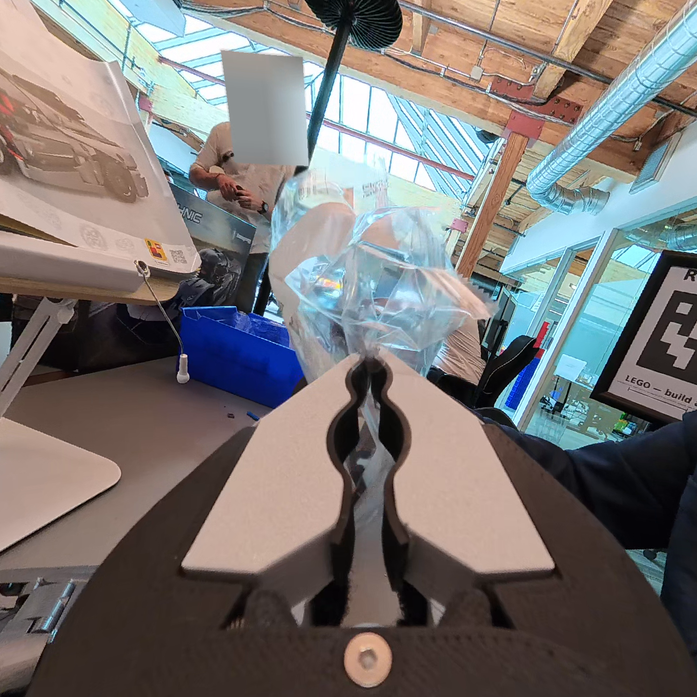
Of the point at (0, 244) and the point at (154, 373), the one in front from the camera's view is the point at (0, 244).
In camera coordinates, the point at (454, 35) has a depth of three thousand nine hundred eighty-one millimetres.
The distance from the camera to the point at (91, 384) is four hundred eighty-six millimetres.
The nearer to the camera, of the point at (379, 502) and the point at (460, 260), is the point at (379, 502).
